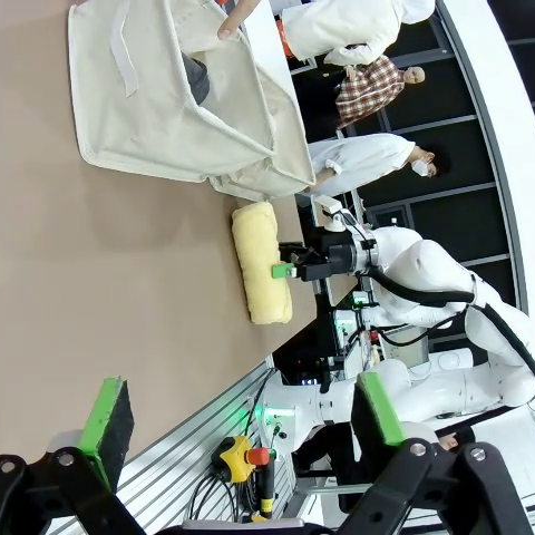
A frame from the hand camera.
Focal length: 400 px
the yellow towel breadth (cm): 6.6
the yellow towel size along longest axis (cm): 20.5
